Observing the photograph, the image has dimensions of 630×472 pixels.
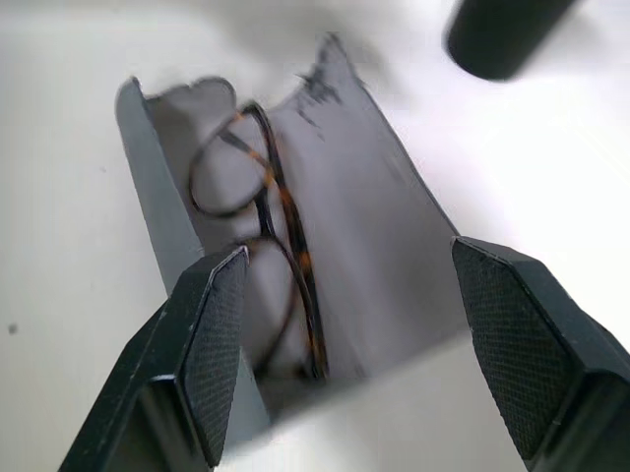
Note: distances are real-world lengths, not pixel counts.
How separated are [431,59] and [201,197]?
0.182 meters

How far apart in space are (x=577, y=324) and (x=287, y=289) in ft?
0.388

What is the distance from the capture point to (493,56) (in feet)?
0.798

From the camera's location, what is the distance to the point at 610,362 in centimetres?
5.7

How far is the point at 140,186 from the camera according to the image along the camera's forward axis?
0.161 metres

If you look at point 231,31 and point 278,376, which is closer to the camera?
point 278,376

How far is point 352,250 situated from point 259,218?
0.150 ft

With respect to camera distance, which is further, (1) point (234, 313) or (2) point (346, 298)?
(2) point (346, 298)

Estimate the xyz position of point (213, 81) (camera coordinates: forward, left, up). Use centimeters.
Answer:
(21.3, 5.4, 8.5)

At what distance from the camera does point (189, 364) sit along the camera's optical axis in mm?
62

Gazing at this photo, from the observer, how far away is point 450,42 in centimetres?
25.9

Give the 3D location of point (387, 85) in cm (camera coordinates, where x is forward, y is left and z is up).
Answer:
(23.5, -4.6, 9.2)

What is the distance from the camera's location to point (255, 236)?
0.177 metres

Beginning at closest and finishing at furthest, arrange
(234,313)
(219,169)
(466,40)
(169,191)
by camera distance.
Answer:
(234,313) → (169,191) → (219,169) → (466,40)

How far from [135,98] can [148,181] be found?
0.040 m

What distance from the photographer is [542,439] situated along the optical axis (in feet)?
0.213

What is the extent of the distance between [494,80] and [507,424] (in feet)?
0.805

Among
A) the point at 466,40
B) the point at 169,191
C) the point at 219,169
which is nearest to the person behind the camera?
the point at 169,191

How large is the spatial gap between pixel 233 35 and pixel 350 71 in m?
0.074

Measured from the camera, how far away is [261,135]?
0.203 m

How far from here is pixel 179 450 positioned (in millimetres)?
62

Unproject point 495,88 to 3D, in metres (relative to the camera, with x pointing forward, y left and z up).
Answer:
(0.257, -0.123, 0.099)

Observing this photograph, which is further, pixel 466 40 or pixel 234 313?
pixel 466 40
